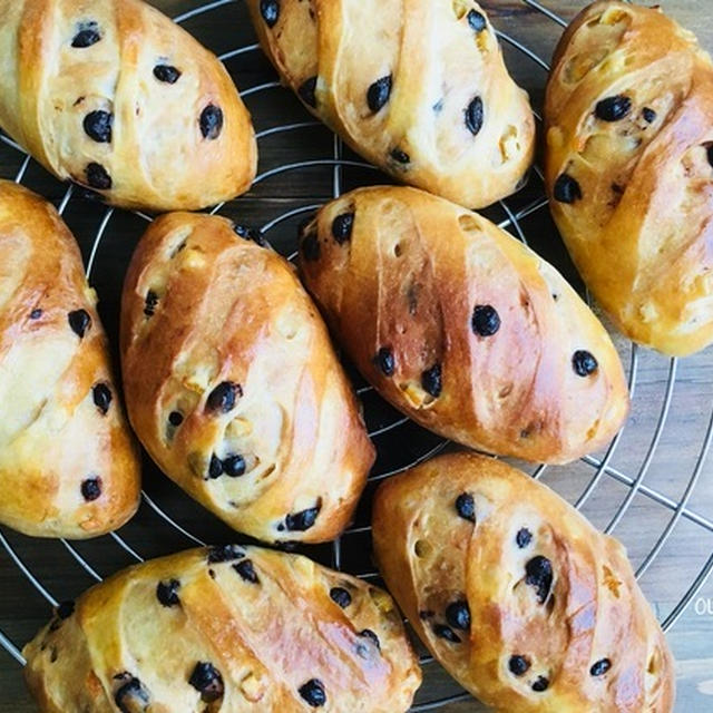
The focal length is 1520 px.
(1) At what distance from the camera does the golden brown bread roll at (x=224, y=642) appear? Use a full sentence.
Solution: From the lens, the golden brown bread roll at (x=224, y=642) is about 45.6 cm away.
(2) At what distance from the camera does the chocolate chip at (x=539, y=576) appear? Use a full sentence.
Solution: From the lens, the chocolate chip at (x=539, y=576) is about 46.9 cm away.
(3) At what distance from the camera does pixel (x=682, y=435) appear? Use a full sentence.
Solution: From the lens, pixel (x=682, y=435) is about 52.6 cm away.
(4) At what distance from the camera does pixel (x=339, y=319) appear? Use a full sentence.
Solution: From the lens, pixel (x=339, y=319) is about 48.6 cm away.
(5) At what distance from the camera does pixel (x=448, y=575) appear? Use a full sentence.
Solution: From the lens, pixel (x=448, y=575) is about 47.2 cm away.
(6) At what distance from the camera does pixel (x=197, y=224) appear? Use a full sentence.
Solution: From the lens, pixel (x=197, y=224) is about 47.8 cm away.
